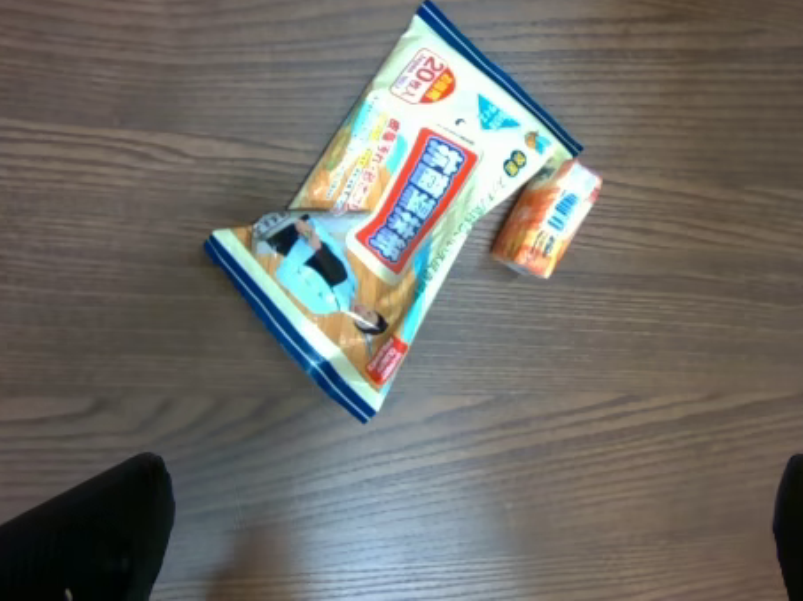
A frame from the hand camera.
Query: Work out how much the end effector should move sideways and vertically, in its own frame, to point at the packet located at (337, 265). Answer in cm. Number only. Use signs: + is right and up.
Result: (-7.1, -6.3)
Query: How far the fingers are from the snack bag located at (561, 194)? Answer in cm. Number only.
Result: 28.2
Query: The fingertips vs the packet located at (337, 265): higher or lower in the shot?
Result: lower
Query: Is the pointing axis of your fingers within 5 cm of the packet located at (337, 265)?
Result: no
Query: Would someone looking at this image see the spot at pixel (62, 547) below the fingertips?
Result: yes
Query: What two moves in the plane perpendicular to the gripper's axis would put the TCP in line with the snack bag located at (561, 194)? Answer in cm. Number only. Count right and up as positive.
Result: (6.1, -3.5)
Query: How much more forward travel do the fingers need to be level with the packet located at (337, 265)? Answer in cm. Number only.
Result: 22.9
